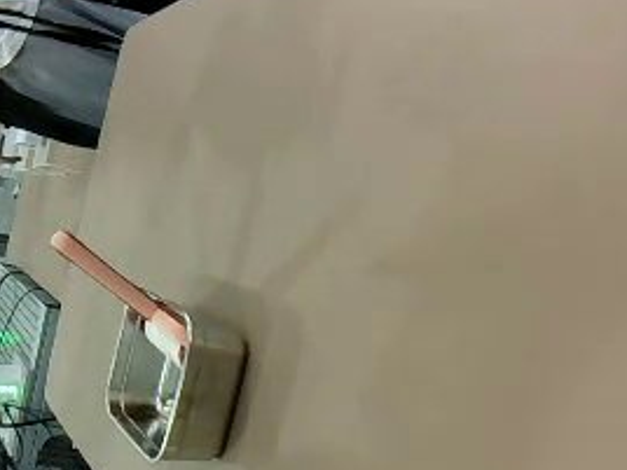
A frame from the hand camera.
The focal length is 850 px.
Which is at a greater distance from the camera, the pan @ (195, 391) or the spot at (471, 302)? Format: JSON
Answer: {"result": "pan @ (195, 391)"}
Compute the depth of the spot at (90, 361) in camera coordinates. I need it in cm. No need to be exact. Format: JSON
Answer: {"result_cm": 107}
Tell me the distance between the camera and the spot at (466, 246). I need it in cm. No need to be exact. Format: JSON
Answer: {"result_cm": 48}
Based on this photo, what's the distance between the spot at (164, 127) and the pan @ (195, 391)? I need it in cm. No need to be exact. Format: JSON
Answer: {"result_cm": 44}
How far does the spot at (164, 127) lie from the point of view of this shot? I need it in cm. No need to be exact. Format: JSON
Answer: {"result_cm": 100}
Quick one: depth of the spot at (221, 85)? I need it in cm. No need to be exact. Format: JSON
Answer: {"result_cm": 87}
